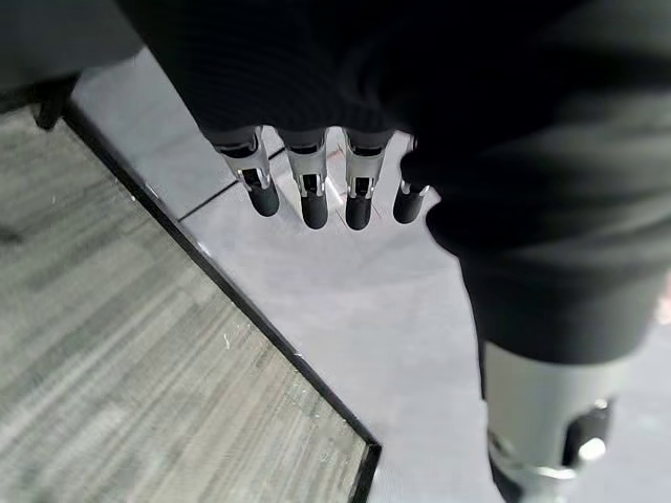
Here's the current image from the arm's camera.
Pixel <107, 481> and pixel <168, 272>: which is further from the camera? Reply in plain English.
That's pixel <168, 272>.
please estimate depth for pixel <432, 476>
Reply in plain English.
It's 33.9 inches away.
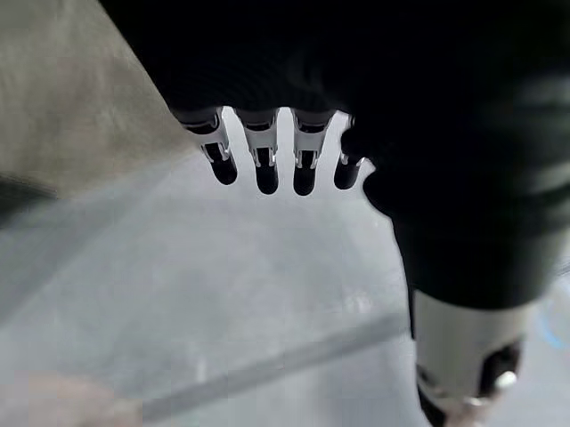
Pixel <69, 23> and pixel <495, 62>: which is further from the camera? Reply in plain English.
That's pixel <69, 23>.
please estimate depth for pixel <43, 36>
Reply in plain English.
It's 4.9 inches away.
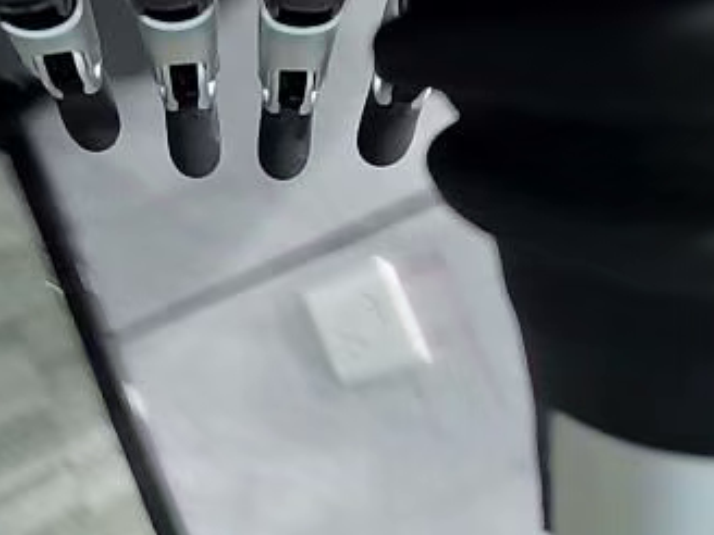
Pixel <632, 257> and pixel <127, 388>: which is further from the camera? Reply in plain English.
That's pixel <127, 388>.
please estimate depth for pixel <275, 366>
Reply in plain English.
It's 24.0 inches away.
